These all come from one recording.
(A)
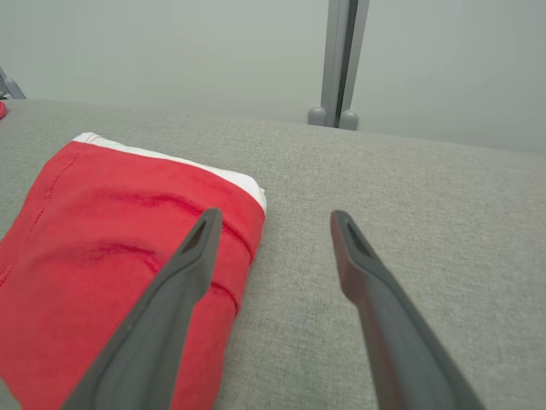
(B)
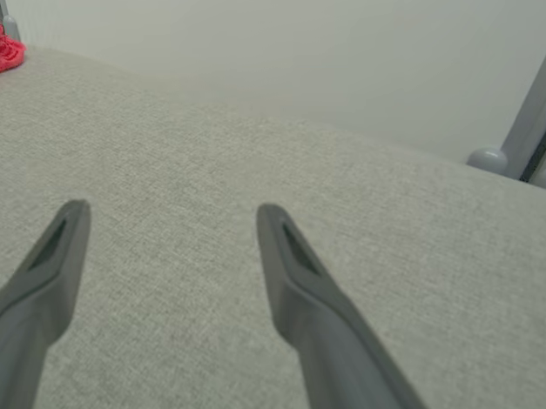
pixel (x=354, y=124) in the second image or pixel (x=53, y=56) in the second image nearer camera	pixel (x=53, y=56) in the second image
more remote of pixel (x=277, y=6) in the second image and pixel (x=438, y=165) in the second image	pixel (x=277, y=6) in the second image
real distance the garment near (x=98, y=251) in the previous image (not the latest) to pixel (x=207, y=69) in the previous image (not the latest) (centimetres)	56
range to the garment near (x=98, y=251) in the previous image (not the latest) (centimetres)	15
